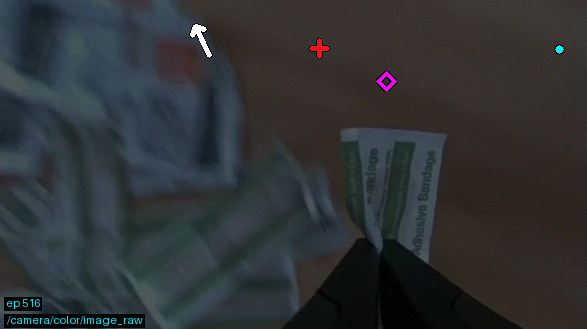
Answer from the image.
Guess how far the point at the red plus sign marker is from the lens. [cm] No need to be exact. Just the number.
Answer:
16
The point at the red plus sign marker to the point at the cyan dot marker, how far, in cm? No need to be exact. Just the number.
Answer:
9
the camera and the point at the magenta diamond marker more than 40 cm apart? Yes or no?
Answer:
no
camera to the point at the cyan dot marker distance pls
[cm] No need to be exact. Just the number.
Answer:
14
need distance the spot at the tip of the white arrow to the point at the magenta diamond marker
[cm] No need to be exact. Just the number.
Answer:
8
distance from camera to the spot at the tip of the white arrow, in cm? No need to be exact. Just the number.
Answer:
17
